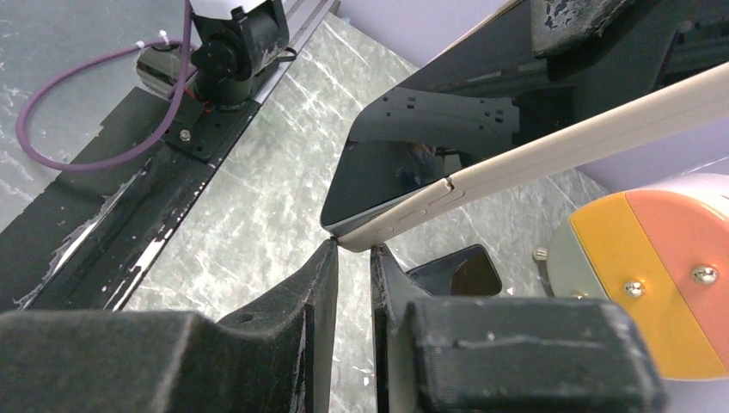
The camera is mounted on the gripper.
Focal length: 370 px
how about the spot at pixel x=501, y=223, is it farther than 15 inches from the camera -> Yes.
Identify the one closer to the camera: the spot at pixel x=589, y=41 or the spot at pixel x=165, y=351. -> The spot at pixel x=165, y=351.
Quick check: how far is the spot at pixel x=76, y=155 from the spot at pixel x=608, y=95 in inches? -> 18.3 inches.
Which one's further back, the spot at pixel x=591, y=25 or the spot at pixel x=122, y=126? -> The spot at pixel x=122, y=126.
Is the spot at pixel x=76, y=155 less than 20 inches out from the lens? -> Yes.
